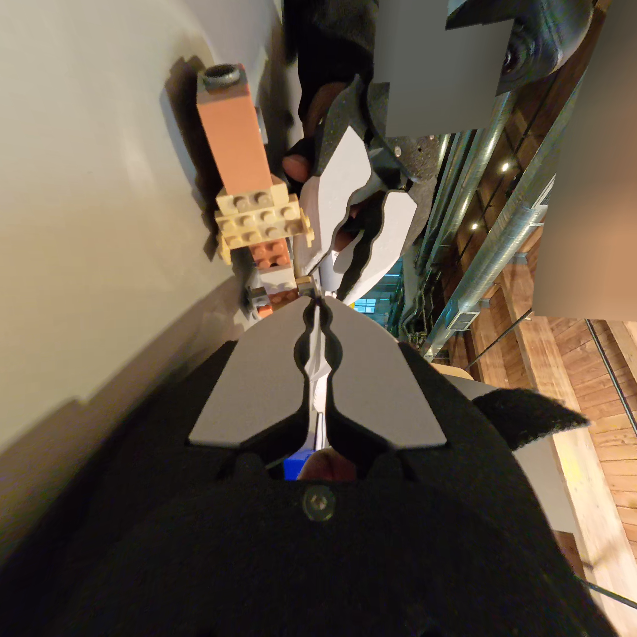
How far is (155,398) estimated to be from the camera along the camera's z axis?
8.2cm

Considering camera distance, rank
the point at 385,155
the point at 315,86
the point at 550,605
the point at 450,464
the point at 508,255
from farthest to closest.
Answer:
the point at 508,255 → the point at 315,86 → the point at 385,155 → the point at 450,464 → the point at 550,605

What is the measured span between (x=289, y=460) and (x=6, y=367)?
198 mm

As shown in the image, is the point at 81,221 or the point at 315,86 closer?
the point at 81,221

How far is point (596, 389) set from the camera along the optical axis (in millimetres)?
2843

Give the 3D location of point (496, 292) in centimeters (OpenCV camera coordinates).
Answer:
(319.5, -46.8, 480.6)

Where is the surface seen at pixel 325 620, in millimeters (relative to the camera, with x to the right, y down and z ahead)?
(1, 42, 38)

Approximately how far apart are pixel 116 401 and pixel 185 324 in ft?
0.107

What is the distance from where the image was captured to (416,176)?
0.593 ft

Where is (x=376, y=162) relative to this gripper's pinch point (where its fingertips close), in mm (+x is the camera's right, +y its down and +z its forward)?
(39, -96, 37)

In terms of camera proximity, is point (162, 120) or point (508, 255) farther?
point (508, 255)

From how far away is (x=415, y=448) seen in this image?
0.063 m

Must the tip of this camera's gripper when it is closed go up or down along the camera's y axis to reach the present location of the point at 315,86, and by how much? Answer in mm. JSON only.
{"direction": "up", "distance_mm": 176}

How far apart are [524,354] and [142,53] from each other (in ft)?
14.419

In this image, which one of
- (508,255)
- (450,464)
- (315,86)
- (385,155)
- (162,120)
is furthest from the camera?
(508,255)

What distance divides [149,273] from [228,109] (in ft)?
0.177

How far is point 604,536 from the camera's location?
248.3 centimetres

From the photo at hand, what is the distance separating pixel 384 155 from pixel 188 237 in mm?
143

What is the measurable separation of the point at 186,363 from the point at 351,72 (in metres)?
0.241

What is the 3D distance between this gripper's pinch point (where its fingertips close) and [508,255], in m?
4.122

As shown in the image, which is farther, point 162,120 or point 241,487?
point 162,120

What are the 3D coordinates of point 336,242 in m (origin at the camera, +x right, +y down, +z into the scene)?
(0.014, -0.061, 0.214)

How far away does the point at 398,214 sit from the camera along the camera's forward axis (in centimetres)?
17.6

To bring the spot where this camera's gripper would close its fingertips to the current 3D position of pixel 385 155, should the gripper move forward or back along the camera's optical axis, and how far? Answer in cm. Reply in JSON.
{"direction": "forward", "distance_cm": 3.0}

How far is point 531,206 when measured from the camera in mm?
2641

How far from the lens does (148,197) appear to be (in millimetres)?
76

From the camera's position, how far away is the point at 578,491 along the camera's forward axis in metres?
2.658
